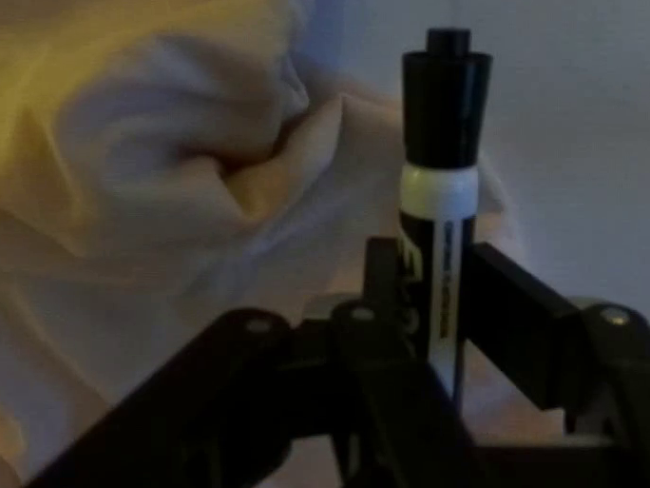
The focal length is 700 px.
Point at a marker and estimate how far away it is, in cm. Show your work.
Location: (444, 69)
Endpoints: (400, 209), (474, 216)
Apparent span = √((474 − 400)² + (216 − 209)²) = 74 px
True span ≈ 1.5 cm
Distance from the camera = focal length × true span ÷ apparent span = 700 × 1.5 ÷ 74 = 14.2 cm
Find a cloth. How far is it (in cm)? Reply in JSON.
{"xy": [127, 174], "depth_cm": 17.0}
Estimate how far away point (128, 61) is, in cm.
16.0
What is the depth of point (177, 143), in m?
0.17
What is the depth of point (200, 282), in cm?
23.5
